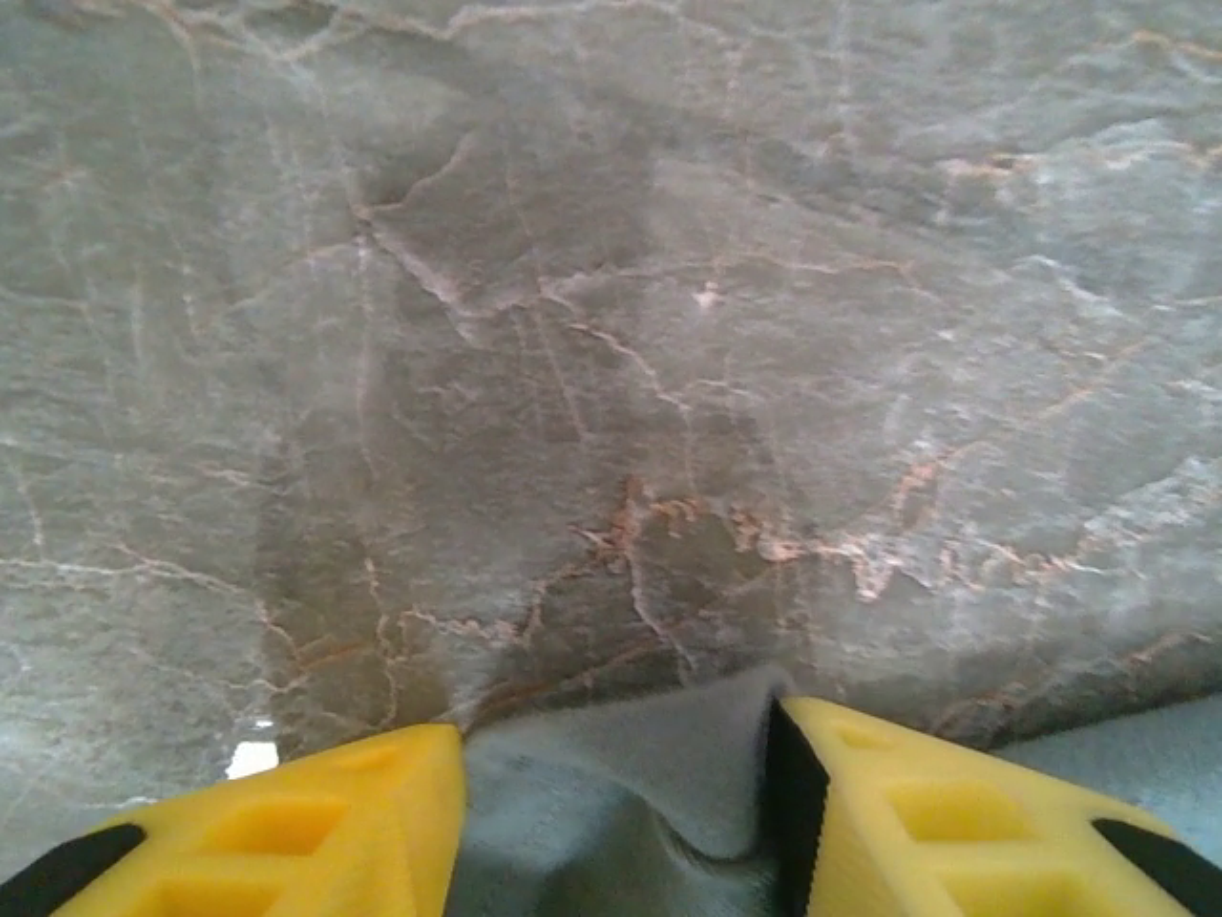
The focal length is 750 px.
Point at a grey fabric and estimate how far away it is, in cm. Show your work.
Position in the image: (617, 807)
Edges: (472, 792), (757, 792)
Span in pixels = 757 - 472 = 285 px
Actual span ~ 3.5 cm
Depth = focal length * actual span / span in pixels = 750 * 3.5 / 285 = 9.2 cm
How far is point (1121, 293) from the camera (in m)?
0.087
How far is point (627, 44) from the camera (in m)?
0.072
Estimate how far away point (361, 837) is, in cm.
6.2
